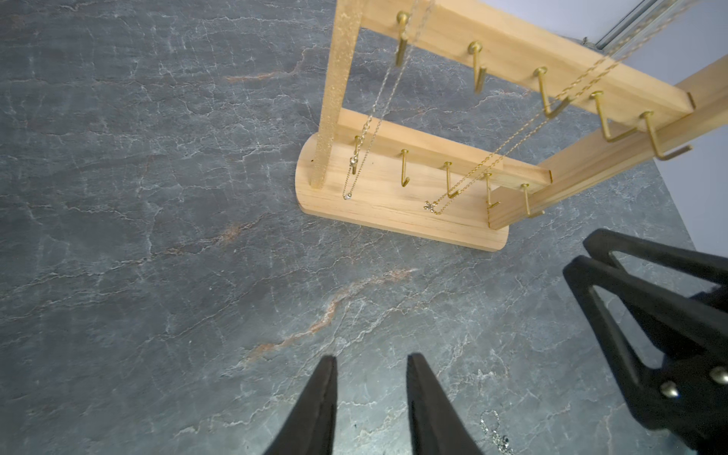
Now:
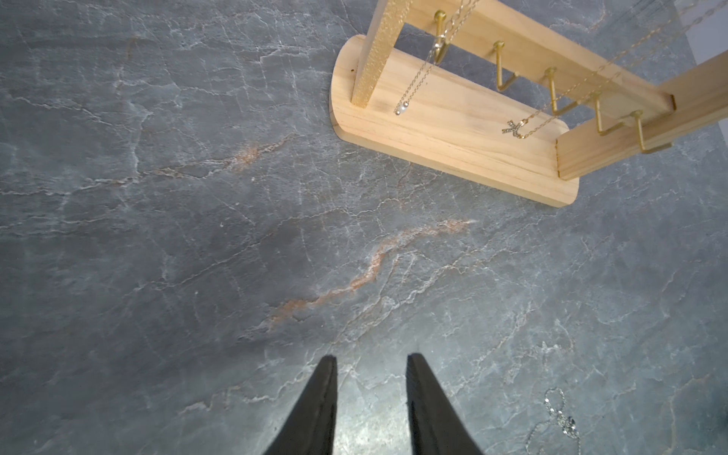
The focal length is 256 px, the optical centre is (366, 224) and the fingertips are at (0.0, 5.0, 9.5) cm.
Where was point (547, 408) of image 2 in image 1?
[482, 428]
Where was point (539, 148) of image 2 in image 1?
[471, 204]
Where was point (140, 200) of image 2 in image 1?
[152, 273]
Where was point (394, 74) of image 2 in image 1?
[345, 159]
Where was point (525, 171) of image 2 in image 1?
[457, 225]
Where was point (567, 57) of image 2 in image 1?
[454, 156]
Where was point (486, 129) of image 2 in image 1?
[423, 194]
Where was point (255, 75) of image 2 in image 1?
[238, 170]
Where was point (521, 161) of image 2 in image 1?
[454, 217]
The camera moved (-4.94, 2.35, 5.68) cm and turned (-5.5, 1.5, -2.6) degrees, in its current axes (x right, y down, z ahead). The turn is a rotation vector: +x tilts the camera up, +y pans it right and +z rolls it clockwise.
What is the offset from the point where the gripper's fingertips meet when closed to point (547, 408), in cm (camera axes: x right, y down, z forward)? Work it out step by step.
Match in image 1: (482, 428)
Lens distortion: small
Without the rotation = (482, 428) rotated by (5.5, -1.5, 2.6) degrees = (458, 393)
Disparity in x = 458 − 547 = -89 px
Pixels from centre = 458 − 366 = 92 px
Depth = (focal length × move right − pixels from centre × move ahead) ÷ disparity = (256 × (-4.94) − 92 × 5.68) ÷ (-89) = (-1264.64 − 522.56) ÷ (-89) = -1787.2 ÷ (-89) = 20.1 cm
Right of the camera ≈ 14.2 cm
Down from the camera ≈ 13.6 cm
From the fingertips = (right, down, depth) − fingertips = (14.2, 13.6, 20.1) − (0.0, 5.0, 9.5) = (14.2, 8.6, 10.6) cm
Is that point where the fingertips would close? no
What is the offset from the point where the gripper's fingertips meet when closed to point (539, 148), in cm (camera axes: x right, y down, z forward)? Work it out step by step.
Match in image 1: (471, 204)
Lens distortion: small
Without the rotation = (471, 204) rotated by (5.5, -1.5, 2.6) degrees = (466, 184)
Disparity in x = 466 − 539 = -73 px
Pixels from centre = 466 − 366 = 100 px
Depth = (focal length × move right − pixels from centre × move ahead) ÷ disparity = (256 × (-4.94) − 100 × 5.68) ÷ (-73) = (-1264.64 − 568) ÷ (-73) = -1832.64 ÷ (-73) = 25.1 cm
Right of the camera ≈ 17.0 cm
Down from the camera ≈ -7.0 cm
From the fingertips = (right, down, depth) − fingertips = (17.0, -7.0, 25.1) − (0.0, 5.0, 9.5) = (17.0, -12.0, 15.6) cm
Is that point where the fingertips would close? no
